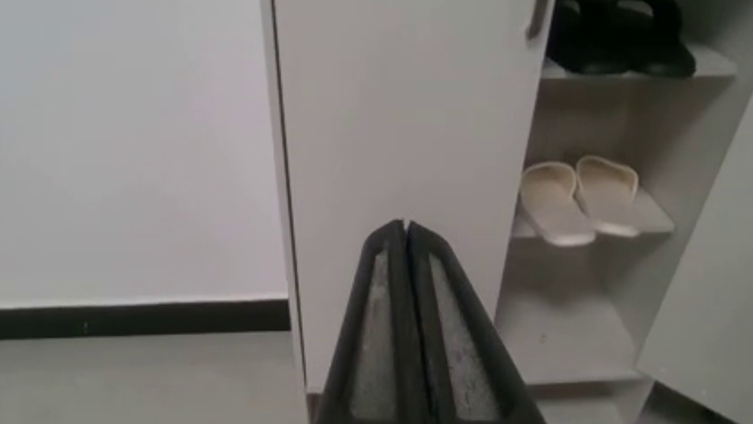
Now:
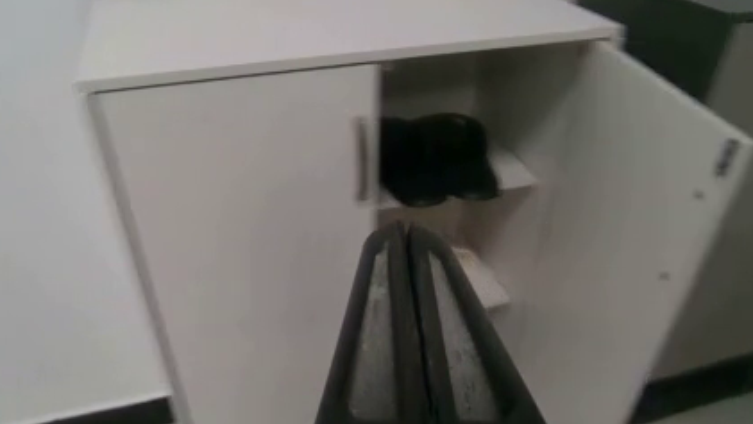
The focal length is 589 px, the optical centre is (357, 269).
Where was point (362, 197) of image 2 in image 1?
[534, 36]
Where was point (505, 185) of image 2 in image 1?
[698, 71]
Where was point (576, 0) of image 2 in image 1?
out of view
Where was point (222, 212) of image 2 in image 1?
[380, 22]
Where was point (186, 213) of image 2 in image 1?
[342, 17]
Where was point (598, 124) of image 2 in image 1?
out of view
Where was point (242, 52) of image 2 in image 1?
out of view
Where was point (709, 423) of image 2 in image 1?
out of view
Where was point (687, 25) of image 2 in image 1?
out of view
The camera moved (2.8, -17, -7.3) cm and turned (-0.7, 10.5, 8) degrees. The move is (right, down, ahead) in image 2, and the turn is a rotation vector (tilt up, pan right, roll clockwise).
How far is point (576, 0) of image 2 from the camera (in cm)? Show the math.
In image 1: out of view, so can't triangulate
Estimated depth: about 89.0 cm
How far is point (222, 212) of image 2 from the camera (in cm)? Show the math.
In image 1: (380, 22)
Lens distortion: small
Corrected for the turn = (380, 22) rotated by (0.7, -10.5, -8) degrees = (236, 16)
Disparity in y = 16 - 212 = -196 px
Pixels from centre = 16 - 269 = -253 px
Depth = (focal length * move down - pixels from centre * move ahead) / disparity = (589 * (-17) - (-253) * (-7.3)) / (-196) = (-10013 - 1846.9) / (-196) = -11859.9 / (-196) = 60.5 cm
